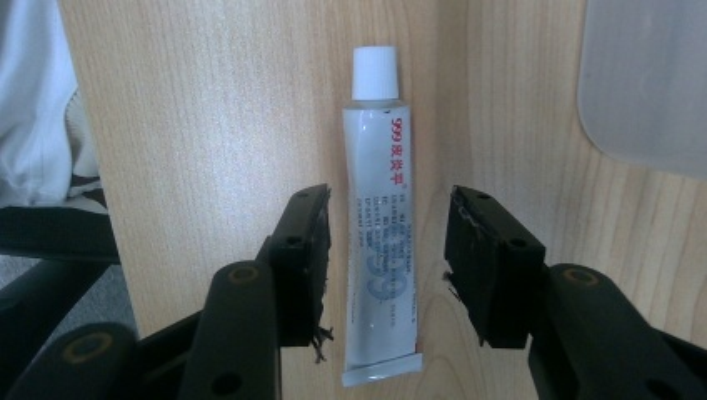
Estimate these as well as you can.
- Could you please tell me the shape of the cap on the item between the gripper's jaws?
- Roughly cylindrical
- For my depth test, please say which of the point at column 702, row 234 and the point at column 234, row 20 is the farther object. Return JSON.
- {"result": "point at column 702, row 234"}
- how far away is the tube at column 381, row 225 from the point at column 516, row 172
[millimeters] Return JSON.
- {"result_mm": 58}
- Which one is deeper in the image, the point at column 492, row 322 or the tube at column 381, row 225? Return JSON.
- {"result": "tube at column 381, row 225"}
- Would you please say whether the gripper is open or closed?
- It is open
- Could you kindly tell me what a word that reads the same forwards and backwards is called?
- A palindrome
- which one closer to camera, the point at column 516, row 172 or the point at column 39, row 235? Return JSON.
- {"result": "point at column 516, row 172"}
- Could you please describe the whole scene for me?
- A white tube with red and blue printing lies on a light wood-grain surface, between the two black jaws of a gripper. Part of a translucent container is visible at the upper right. At the left, beyond the edge of the surface, there is some white fabric and a dark object above a grey floor.
